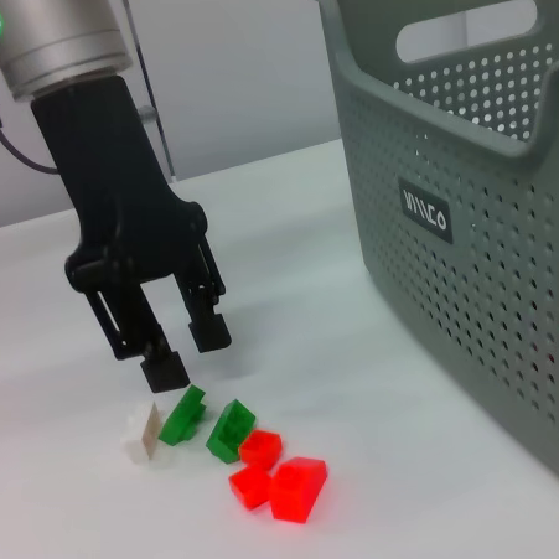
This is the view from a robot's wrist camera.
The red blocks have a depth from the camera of 0.35 m.
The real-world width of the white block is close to 0.02 m.
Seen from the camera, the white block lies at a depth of 0.40 m.
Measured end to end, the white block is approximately 0.04 m.
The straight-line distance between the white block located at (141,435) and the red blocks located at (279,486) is 0.09 m.
